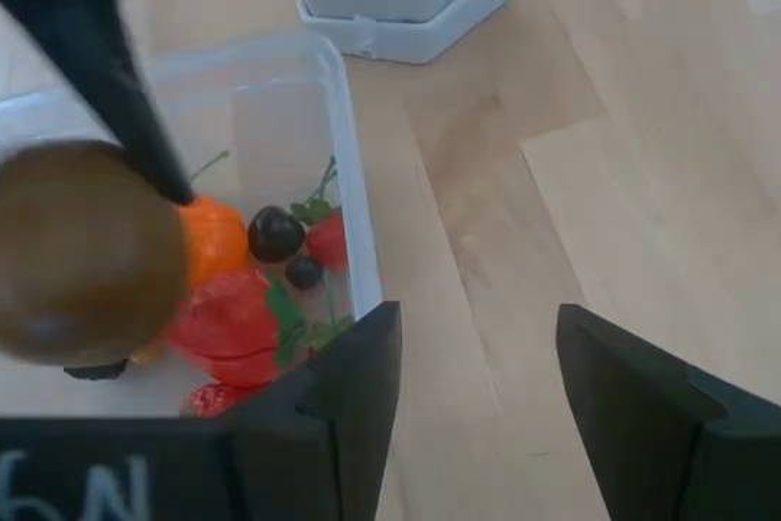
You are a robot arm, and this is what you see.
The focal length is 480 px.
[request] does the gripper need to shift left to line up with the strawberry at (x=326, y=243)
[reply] yes
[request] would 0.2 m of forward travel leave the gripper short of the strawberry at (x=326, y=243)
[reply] no
